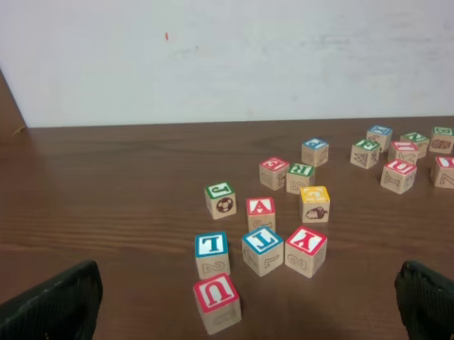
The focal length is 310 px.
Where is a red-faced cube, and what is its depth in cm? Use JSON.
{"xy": [398, 170], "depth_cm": 38.0}
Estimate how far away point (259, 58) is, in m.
0.56
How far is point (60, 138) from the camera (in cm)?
61.2
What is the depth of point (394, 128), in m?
0.55
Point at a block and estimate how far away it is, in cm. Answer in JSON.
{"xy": [305, 246], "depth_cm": 28.1}
